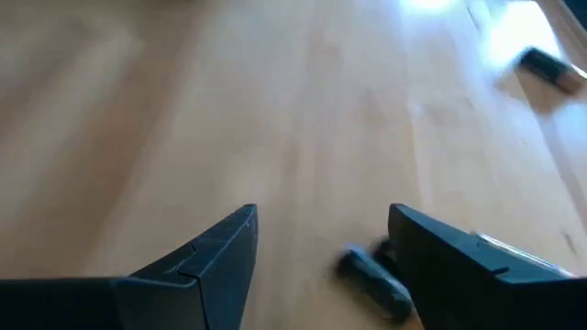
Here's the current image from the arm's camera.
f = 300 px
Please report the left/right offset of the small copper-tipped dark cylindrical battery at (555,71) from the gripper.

17.9 centimetres to the right to line up with the small copper-tipped dark cylindrical battery at (555,71).

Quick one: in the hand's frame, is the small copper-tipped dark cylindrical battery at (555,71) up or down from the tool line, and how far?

In the end effector's frame, the vertical correction needed to align with the small copper-tipped dark cylindrical battery at (555,71) is 4.3 centimetres up.

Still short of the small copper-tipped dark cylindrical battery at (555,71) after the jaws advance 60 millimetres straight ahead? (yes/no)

Yes.

